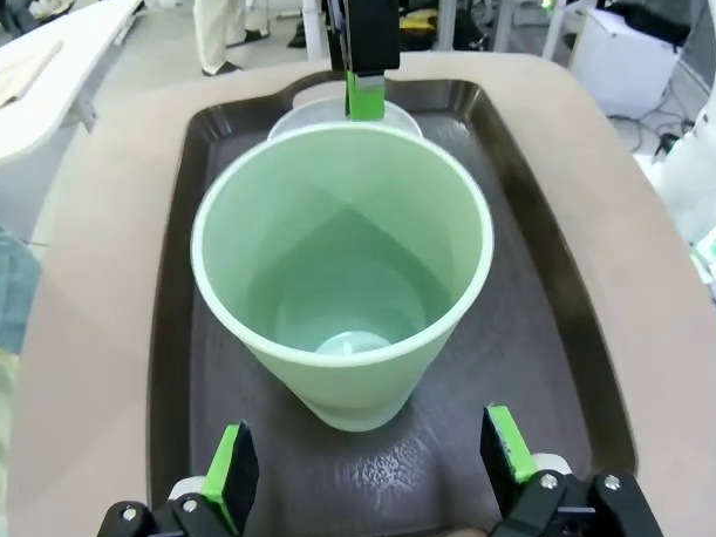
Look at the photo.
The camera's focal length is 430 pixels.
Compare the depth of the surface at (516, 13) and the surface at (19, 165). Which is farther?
the surface at (516, 13)
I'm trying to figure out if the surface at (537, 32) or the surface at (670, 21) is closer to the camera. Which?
the surface at (670, 21)
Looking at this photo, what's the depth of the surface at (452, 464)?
0.7 feet
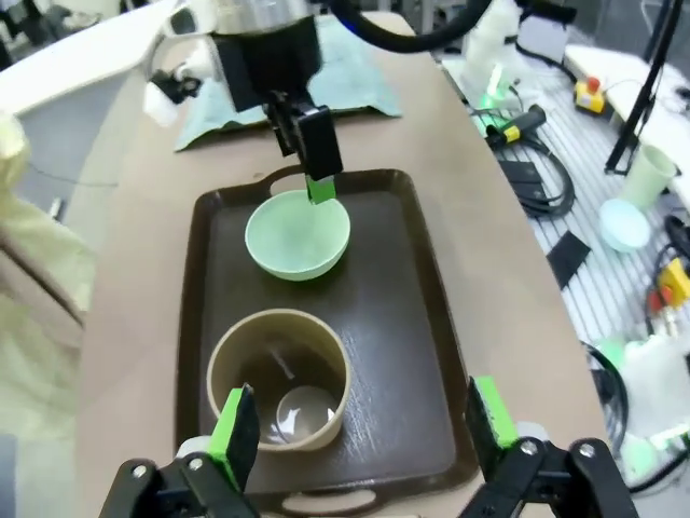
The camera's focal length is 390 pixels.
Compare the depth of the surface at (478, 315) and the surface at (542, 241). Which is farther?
the surface at (542, 241)
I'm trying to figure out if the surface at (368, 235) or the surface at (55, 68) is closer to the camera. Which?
the surface at (368, 235)
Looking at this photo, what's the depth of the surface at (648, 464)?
1.3 feet
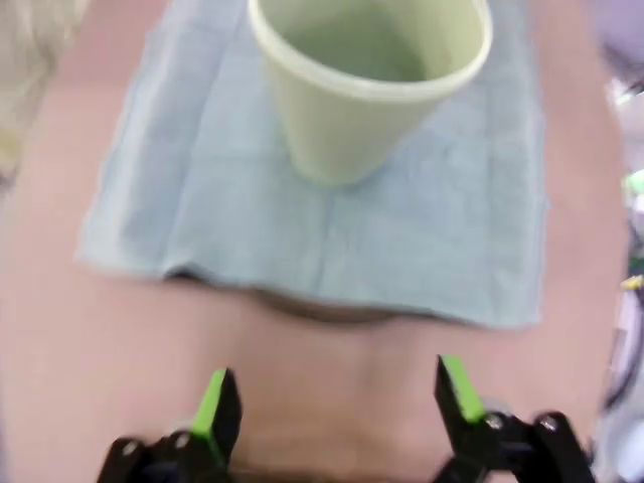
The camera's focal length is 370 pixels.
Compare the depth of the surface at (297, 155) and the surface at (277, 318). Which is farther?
the surface at (277, 318)
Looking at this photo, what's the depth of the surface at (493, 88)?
0.9 feet
